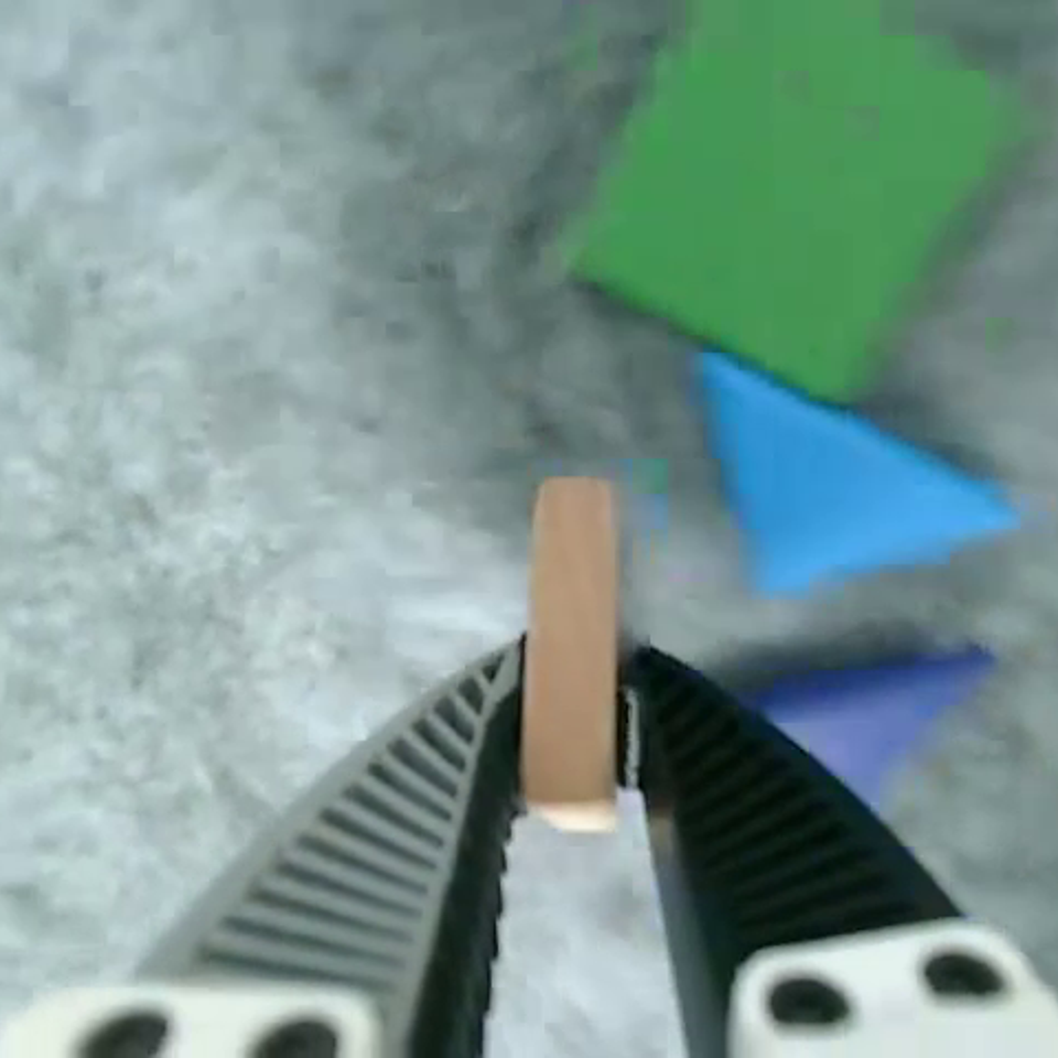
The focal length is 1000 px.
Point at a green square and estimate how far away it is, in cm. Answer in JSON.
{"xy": [812, 186], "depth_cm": 11.8}
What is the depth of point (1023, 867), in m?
0.172
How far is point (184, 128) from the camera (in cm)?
11.9
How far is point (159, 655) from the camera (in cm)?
15.0
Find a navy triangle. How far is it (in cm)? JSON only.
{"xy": [865, 710], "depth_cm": 14.3}
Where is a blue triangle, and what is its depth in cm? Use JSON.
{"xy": [845, 492], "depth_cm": 13.2}
